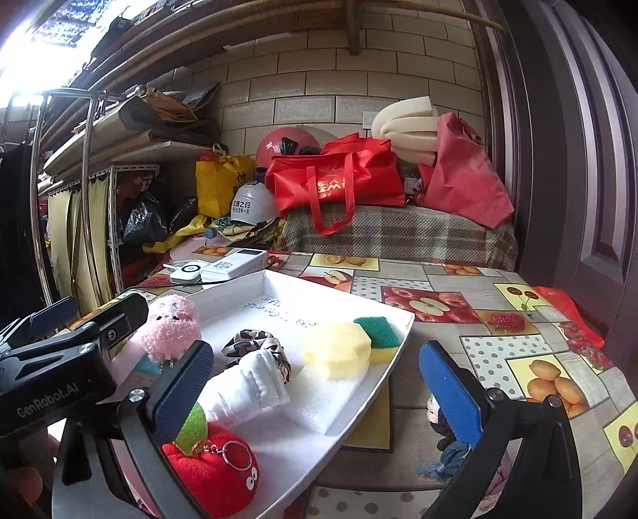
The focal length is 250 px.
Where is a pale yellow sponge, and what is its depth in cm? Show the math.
Position in the image: (335, 348)
Opposite edges: (302, 353), (370, 349)
Size in pixels = sqrt((370 - 302)^2 + (353 - 349)^2) = 68 px
Real size ≈ 5.9 cm
Distance = focal length * real size / size in pixels = 250 * 5.9 / 68 = 21.7 cm
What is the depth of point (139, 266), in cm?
94.9
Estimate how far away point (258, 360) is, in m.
0.17
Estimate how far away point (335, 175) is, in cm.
65.3
